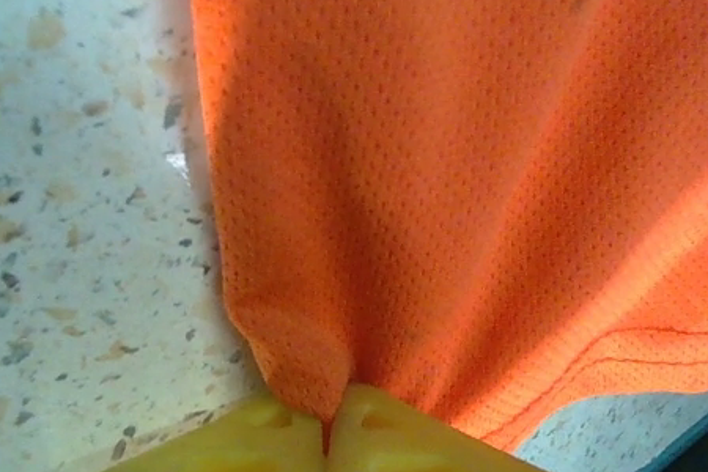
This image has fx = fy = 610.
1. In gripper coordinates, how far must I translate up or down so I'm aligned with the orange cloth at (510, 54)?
Up: 5.3 cm.
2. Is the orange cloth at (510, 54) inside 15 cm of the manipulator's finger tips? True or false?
True.
